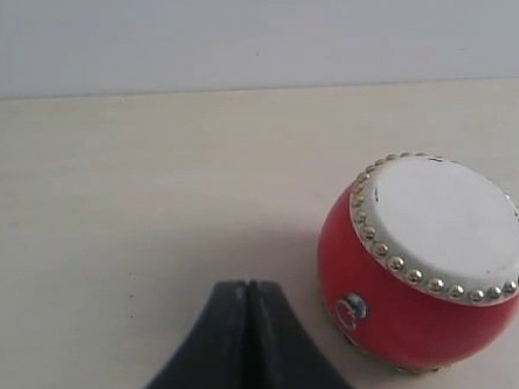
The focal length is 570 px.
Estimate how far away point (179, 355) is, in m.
0.086
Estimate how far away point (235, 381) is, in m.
0.080
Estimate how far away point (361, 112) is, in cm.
64.8
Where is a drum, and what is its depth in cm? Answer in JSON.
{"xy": [424, 263], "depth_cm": 35.5}
